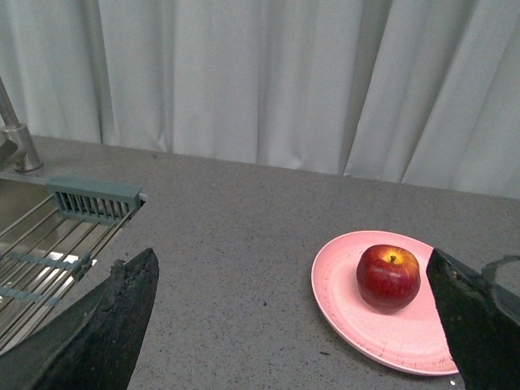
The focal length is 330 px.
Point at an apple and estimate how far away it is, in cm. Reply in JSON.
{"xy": [387, 272], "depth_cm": 38.7}
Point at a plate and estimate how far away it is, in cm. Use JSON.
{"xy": [405, 340], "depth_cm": 39.0}
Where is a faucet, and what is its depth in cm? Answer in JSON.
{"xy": [19, 150], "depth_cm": 66.8}
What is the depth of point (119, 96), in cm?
73.4
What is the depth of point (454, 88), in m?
0.57
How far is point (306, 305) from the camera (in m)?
0.43
